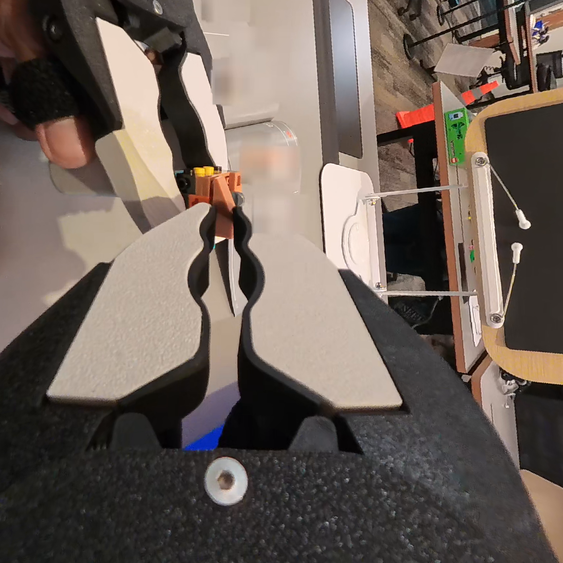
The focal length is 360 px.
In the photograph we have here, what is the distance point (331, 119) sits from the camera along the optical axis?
497mm

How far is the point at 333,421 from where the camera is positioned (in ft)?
0.228

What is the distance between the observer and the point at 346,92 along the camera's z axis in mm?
535

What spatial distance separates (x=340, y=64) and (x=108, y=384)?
1.917 ft

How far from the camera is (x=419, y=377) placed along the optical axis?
0.255 ft

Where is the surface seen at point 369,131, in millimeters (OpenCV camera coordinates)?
(143, -259, 607)

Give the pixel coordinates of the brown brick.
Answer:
(223,221)

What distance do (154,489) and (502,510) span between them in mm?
50

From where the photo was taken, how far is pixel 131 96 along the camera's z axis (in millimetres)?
119

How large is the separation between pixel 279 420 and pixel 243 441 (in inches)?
9.88

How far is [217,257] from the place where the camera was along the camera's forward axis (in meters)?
0.326

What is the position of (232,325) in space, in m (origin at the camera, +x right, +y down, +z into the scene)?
(-0.050, 0.038, 0.346)

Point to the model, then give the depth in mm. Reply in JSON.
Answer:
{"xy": [205, 184], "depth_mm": 139}

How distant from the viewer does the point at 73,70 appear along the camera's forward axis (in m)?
0.103

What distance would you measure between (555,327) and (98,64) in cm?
53.9

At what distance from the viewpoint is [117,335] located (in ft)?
0.239
